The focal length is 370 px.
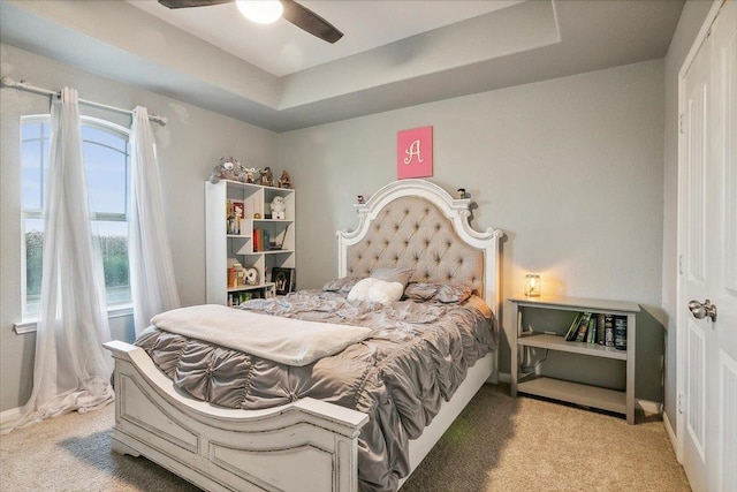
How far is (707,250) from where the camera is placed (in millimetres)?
1469

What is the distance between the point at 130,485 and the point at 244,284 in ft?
6.72

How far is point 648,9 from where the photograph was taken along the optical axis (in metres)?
1.92

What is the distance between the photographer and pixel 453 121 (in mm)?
3178

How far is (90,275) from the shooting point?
260 centimetres

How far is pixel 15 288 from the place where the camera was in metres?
2.40

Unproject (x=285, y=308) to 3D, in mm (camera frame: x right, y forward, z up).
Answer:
(-542, 2422, -403)

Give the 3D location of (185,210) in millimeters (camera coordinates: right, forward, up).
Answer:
(-1626, 3326, 318)

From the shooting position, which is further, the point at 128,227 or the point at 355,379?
the point at 128,227

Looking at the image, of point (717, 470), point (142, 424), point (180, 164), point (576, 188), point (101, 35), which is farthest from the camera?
point (180, 164)

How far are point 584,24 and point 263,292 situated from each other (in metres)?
3.31

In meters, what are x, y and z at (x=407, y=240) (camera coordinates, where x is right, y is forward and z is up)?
(0.34, 3.27, 0.05)

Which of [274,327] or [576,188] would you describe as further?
[576,188]

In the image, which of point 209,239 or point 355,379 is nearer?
point 355,379

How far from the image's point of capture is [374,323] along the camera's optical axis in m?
2.05

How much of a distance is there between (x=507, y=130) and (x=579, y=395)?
6.50 feet

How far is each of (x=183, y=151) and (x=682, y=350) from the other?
12.3 ft

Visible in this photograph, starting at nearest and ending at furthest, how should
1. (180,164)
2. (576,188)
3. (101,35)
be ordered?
(101,35) < (576,188) < (180,164)

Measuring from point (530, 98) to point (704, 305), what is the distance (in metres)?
2.00

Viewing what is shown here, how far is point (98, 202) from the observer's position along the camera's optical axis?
2.84m

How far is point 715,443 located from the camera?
1.33 metres

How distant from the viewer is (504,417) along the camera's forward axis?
236 cm

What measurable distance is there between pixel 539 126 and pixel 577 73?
0.41 meters
